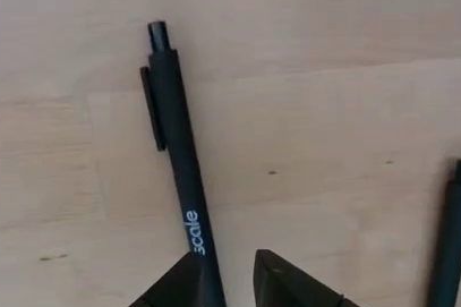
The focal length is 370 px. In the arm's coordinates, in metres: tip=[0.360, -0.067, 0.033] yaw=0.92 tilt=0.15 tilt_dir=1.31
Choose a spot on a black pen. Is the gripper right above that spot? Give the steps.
Black pen: at (165, 101)
Where the gripper would land: (201, 228)
Gap right in the picture: about -0.012 m
Gap up in the picture: about 0.047 m
Picture right, in the arm's axes = (cos(yaw), sin(yaw)) = (cos(0.92), sin(0.92)) = (0.606, 0.796)
Picture up, in the arm's axes = (-sin(yaw), cos(yaw)) = (-0.796, 0.606)
Move = gap right * picture right + gap up * picture up = -0.012 * (0.606, 0.796) + 0.047 * (-0.796, 0.606) = (-0.045, 0.019) m
Goal = tip + move = (0.360, -0.067) + (-0.045, 0.019) = (0.315, -0.048) m
Length of the move = sqrt((-0.045)^2 + 0.019^2) = 0.049 m
Lined up (within 0.02 m)? 0.049 >= 0.02, so no
